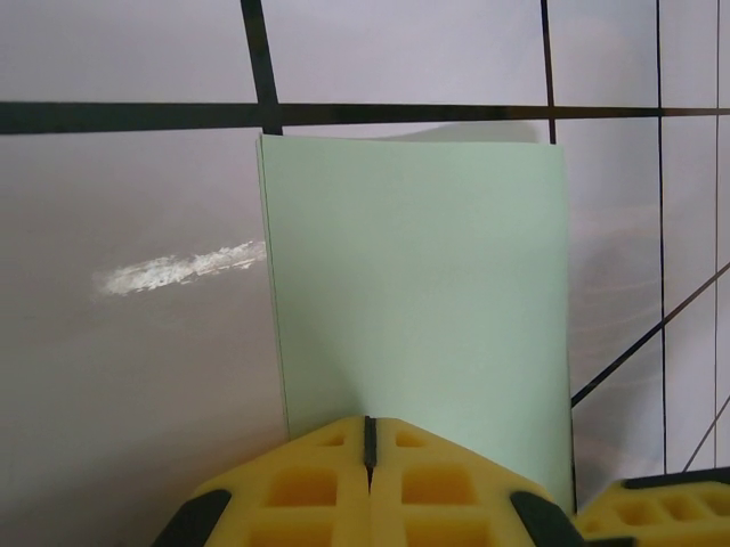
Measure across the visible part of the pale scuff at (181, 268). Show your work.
Physical size ≈ 2.6 cm
Opposite edges: (97, 284), (263, 253)
Size in pixels = sqrt((263 - 97)^2 + (284 - 253)^2) = 169 px
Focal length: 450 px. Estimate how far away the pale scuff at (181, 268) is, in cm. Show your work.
Depth = focal length * physical size / size in pixels = 450 * 2.6 / 169 = 6.9 cm
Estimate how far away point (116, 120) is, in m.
0.064
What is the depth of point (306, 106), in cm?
8.4
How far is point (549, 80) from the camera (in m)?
0.139
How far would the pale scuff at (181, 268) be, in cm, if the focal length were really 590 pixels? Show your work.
Depth = focal length * physical size / size in pixels = 590 * 2.6 / 169 = 9.1 cm
